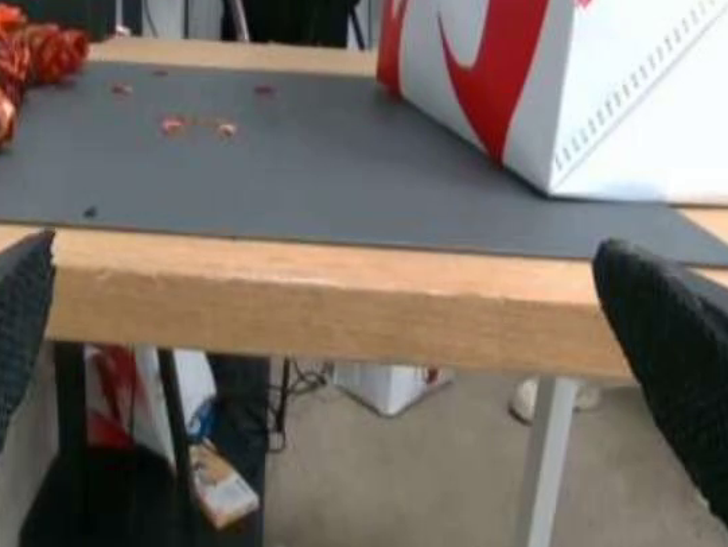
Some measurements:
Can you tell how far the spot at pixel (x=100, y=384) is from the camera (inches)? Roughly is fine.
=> Close to 49 in.
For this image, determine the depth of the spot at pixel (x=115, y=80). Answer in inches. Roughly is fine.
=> Its depth is about 20 in.
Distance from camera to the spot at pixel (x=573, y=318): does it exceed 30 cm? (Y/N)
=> N
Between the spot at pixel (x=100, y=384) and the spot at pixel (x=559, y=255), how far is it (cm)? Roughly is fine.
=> About 116 cm, straight-line.
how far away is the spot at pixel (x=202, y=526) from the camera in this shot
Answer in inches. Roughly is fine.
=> The camera is 47 in from the spot at pixel (x=202, y=526).
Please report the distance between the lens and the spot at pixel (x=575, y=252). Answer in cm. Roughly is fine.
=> 26 cm, roughly.
